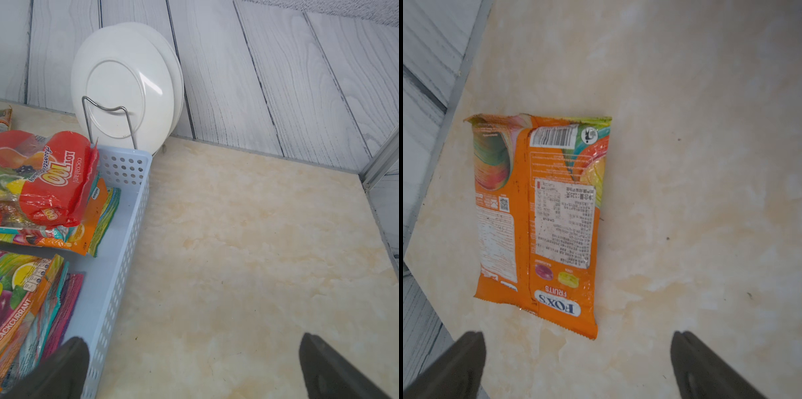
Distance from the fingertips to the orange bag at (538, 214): 9 centimetres.
